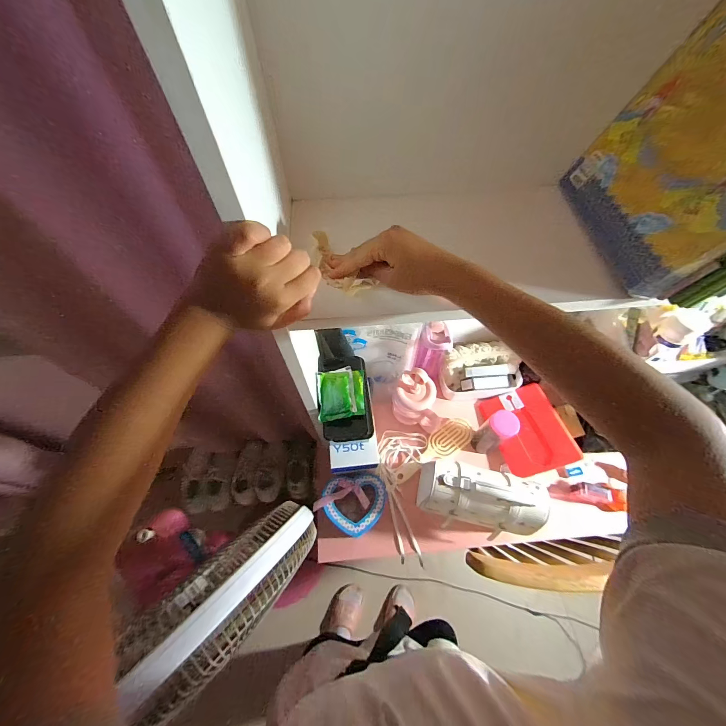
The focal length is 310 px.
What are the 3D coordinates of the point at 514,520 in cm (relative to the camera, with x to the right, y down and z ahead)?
(25.9, 26.9, 52.7)

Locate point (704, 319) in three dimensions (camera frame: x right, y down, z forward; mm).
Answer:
(657, -83, 595)

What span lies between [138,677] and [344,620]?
1.025 m

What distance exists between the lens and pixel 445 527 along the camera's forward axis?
63.0cm

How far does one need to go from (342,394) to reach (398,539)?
1.170 feet

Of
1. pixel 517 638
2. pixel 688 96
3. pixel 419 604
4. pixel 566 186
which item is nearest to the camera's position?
pixel 688 96

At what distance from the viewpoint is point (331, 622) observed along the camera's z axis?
1122 millimetres

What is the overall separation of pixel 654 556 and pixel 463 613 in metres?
1.244

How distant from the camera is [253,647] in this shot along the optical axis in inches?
42.91

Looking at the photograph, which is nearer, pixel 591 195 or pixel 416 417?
pixel 591 195

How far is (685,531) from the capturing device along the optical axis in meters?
0.180

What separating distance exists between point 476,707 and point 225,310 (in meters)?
0.347

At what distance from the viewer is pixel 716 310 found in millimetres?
582

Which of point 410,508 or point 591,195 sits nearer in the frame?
point 591,195

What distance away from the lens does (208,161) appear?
19.0 centimetres

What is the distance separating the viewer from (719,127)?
286 millimetres

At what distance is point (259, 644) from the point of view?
43.79 inches

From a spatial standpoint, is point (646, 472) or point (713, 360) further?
point (713, 360)

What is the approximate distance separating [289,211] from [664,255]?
433mm

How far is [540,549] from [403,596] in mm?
720

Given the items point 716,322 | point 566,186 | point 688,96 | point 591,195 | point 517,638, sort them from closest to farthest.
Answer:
point 688,96, point 591,195, point 566,186, point 716,322, point 517,638

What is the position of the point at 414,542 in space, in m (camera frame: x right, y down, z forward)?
(0.108, 0.376, 0.647)

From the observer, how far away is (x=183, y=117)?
0.170 metres
